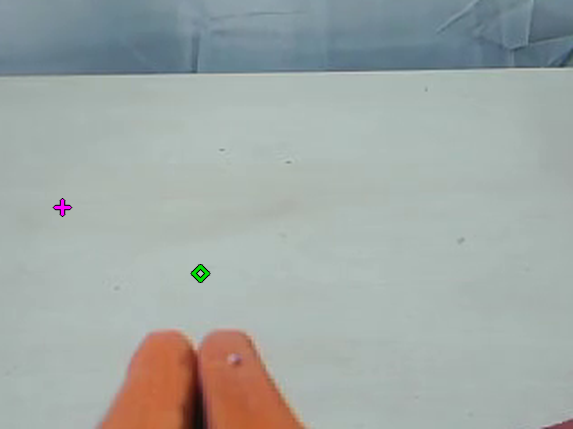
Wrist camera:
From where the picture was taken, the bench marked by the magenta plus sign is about 52.5 centimetres away.
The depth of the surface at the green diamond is 46.4 centimetres.
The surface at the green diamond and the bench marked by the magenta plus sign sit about 11.4 centimetres from each other.
